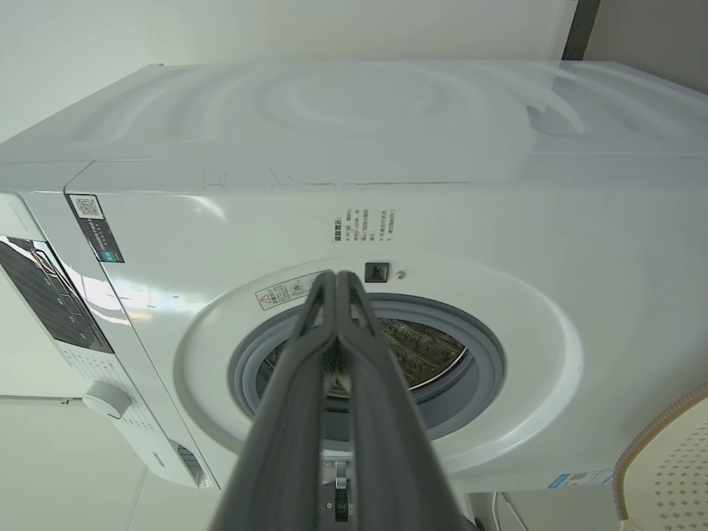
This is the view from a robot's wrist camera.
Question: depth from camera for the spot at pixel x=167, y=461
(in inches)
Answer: 23.0 in

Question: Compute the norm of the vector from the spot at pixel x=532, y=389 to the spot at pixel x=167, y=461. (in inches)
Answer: 22.8 in

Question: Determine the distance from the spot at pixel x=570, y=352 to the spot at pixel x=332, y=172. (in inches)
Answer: 13.7 in

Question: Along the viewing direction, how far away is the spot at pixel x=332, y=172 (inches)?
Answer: 11.2 in

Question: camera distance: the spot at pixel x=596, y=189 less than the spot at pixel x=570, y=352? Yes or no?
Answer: yes

